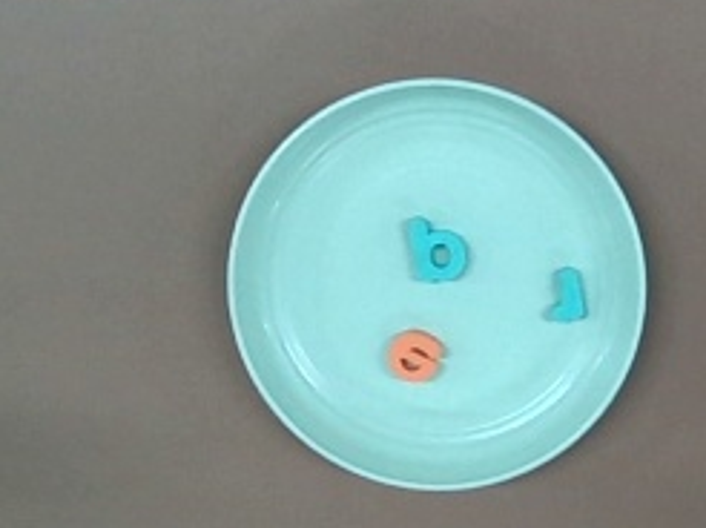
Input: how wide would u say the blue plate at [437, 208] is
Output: 197 mm
